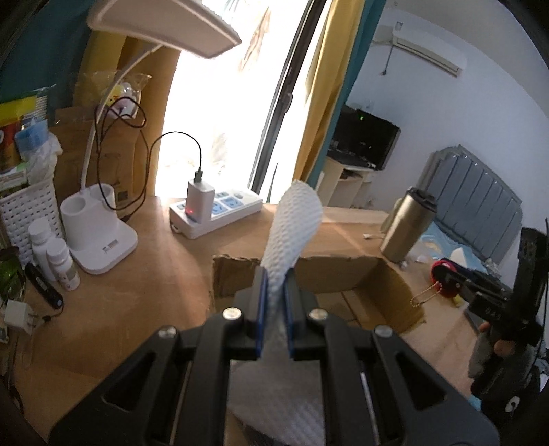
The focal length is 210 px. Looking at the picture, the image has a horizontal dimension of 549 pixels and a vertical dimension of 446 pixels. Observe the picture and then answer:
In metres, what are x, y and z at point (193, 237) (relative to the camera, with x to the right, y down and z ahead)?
(-0.125, 0.024, 0.314)

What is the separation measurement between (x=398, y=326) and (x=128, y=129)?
1.664ft

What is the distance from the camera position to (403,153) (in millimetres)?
1739

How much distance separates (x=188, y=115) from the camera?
1.108m

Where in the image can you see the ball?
(447, 290)

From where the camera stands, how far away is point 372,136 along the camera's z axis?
1.621 m

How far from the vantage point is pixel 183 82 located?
97.3 cm

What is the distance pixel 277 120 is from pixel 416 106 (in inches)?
60.81

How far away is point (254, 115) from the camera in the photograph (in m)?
1.189

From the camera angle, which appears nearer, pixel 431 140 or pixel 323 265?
pixel 323 265

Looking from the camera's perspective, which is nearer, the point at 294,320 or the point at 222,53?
the point at 294,320

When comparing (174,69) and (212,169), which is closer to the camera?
(174,69)

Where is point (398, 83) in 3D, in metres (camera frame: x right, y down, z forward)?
(1.265, -1.394, 1.501)

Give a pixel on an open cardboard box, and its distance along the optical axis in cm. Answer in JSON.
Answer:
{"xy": [343, 271], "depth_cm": 28.2}

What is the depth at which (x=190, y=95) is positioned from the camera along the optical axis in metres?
1.054

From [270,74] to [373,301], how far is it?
4.223 ft

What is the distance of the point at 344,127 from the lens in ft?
5.327

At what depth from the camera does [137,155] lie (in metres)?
0.356

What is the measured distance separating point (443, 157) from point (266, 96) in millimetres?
1776

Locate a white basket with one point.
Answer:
[24, 213]

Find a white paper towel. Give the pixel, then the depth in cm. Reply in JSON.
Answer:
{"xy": [291, 233], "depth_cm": 13.2}

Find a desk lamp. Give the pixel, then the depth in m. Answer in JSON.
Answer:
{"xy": [99, 237], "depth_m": 0.216}
